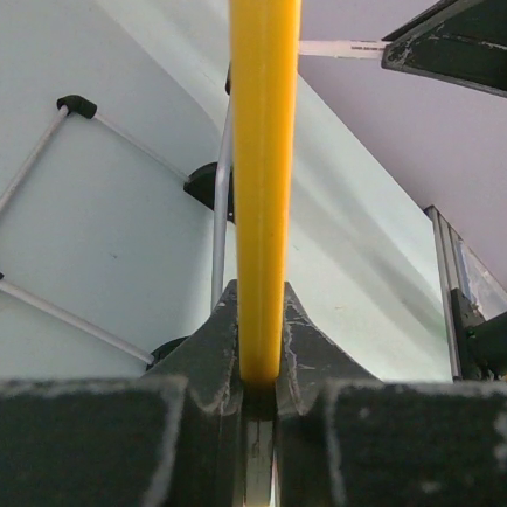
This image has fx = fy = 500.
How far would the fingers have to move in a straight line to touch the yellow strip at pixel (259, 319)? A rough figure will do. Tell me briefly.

Around 7 cm, I'd say.

